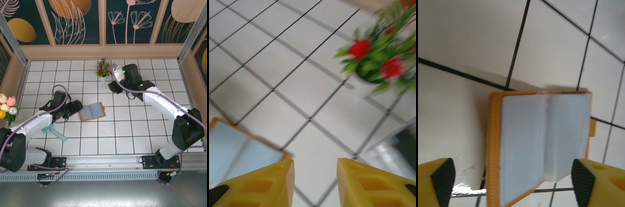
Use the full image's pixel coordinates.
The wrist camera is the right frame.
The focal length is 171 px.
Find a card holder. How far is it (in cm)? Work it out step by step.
Location: (541, 142)
Endpoints: (538, 186), (539, 91)
Apparent size = √((539 − 538)² + (186 − 91)²) = 95 px
Real size ≈ 10.0 cm
Depth = focal length × real size / apparent size = 171 × 10.0 / 95 = 18.0 cm
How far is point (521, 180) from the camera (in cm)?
16.1
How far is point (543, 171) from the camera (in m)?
0.183
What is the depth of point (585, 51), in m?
0.217
